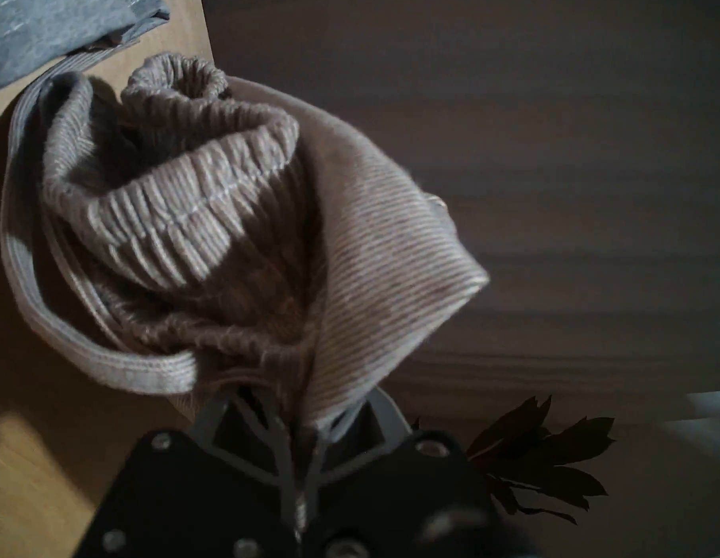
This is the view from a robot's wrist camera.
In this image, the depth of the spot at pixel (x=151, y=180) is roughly 8.7 centimeters.
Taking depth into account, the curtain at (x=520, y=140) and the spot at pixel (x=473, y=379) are 78.8 centimeters apart.
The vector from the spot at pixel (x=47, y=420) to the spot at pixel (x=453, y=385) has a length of 129.4 centimeters.
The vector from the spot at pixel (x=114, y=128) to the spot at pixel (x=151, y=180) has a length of 5.1 centimeters.
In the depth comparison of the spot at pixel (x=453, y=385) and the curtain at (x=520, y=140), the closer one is the curtain at (x=520, y=140).
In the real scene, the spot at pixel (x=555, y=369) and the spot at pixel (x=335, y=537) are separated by 133.7 centimeters, point to point.
